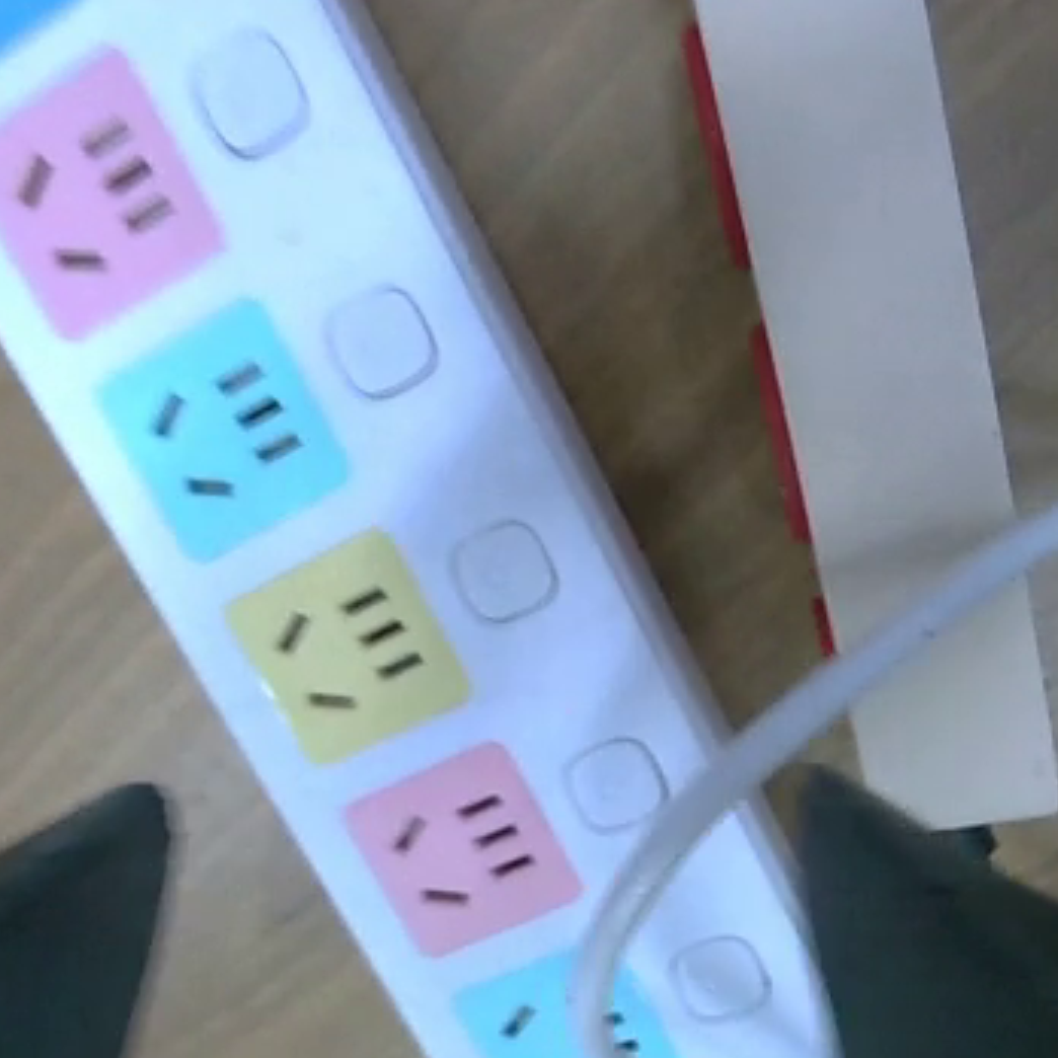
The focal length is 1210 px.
### Tell me how far into the scene the white power strip at 141,117 sits, measured from the camera.
A. 13.1 cm B. 28.6 cm C. 19.4 cm
C. 19.4 cm

### Edge to edge, how wide is the socket at 345,643?
A. 14.7 cm B. 3.3 cm C. 7.0 cm D. 30.8 cm
B. 3.3 cm

### How much distance lies between the socket at 345,643 and the white power strip at 141,117, point to point?
A. 9.3 cm B. 2.2 cm C. 4.6 cm
A. 9.3 cm

